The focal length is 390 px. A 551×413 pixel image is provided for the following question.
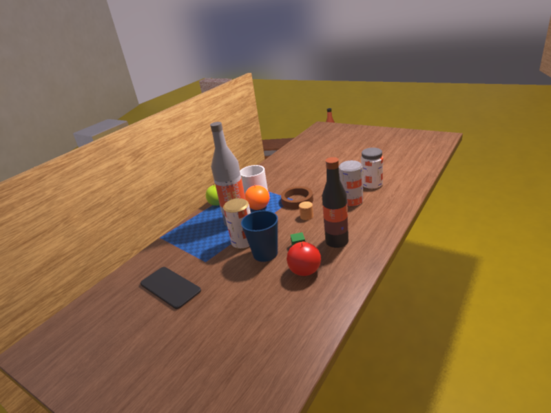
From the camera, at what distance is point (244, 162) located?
1.992 metres

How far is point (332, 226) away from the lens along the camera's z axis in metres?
0.967

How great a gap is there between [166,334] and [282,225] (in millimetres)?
441

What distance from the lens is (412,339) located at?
1.748 metres

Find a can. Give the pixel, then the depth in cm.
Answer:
[235,219], 99.6 cm

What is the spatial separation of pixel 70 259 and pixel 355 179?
0.958m

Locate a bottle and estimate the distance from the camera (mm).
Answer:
(225,170), 1047 mm

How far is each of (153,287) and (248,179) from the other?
45.7cm

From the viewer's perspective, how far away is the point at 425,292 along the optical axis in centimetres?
197.2

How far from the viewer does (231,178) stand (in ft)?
3.492

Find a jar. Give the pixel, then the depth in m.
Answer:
(372,168), 1.185 m

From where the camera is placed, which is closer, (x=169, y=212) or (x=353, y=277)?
(x=353, y=277)

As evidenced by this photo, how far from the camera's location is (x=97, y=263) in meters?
1.390

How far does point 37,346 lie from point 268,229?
557 mm

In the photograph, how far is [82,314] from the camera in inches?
35.78

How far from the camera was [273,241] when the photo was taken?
3.154ft

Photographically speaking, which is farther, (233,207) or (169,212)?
(169,212)

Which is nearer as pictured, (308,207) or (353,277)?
(353,277)

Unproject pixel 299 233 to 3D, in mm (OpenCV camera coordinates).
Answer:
(63, 70, 1017)

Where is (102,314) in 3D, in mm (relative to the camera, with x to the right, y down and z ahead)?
(-395, 247, 902)
